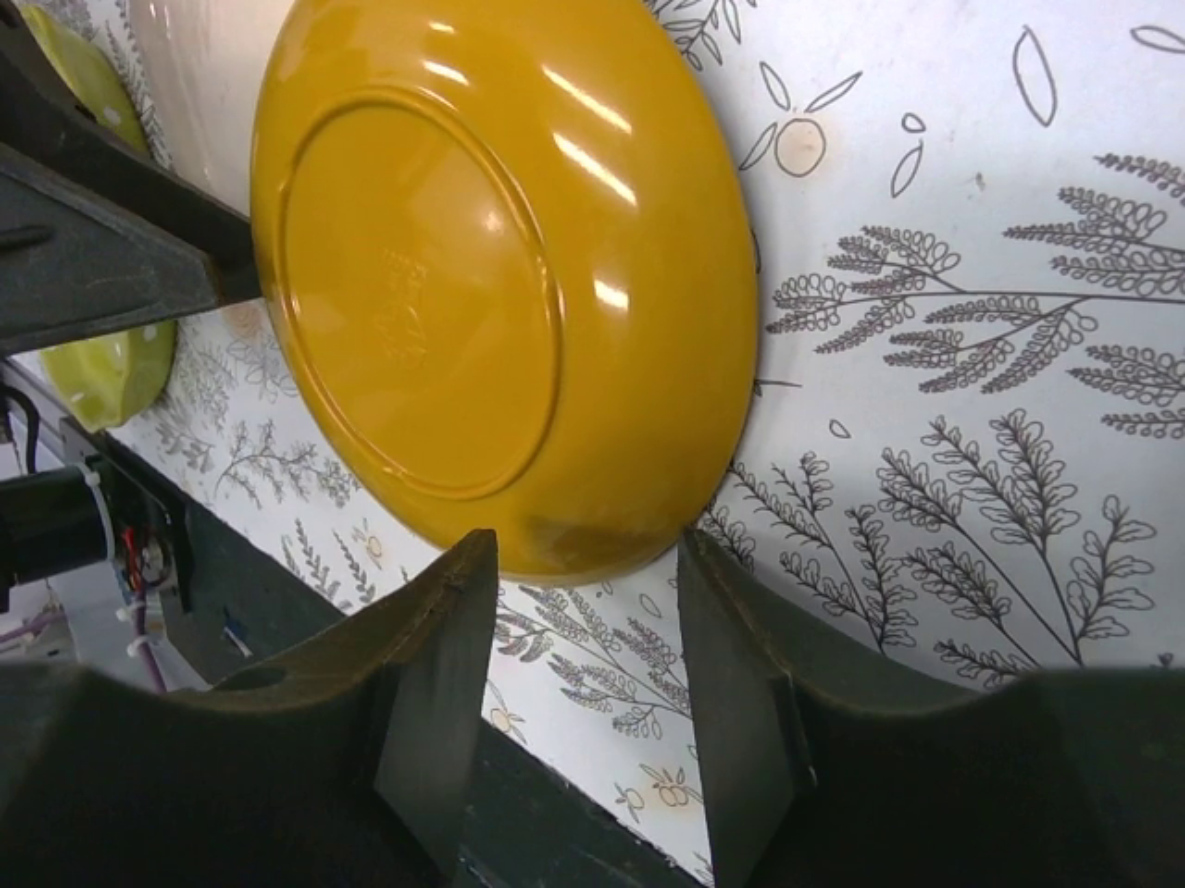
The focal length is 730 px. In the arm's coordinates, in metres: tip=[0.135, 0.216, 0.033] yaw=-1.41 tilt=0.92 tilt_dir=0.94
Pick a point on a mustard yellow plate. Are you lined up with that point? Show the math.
Mustard yellow plate: at (502, 278)
Where the gripper would land if it went straight down: (590, 543)
Error right in the picture: about -0.011 m
Error up in the picture: about 0.053 m
Picture right, in the arm's axes = (cos(yaw), sin(yaw)) = (cos(-1.41), sin(-1.41)) = (0.160, -0.987)
Picture up, in the arm's axes = (-sin(yaw), cos(yaw)) = (0.987, 0.160)
Move = error right * picture right + error up * picture up = -0.011 * (0.160, -0.987) + 0.053 * (0.987, 0.160) = (0.051, 0.019) m
Target = tip + move = (0.135, 0.216) + (0.051, 0.019) = (0.186, 0.235) m
Length of the move = sqrt(0.051^2 + 0.019^2) = 0.054 m
Lined up (within 0.02 m)? 0.054 >= 0.02, so no
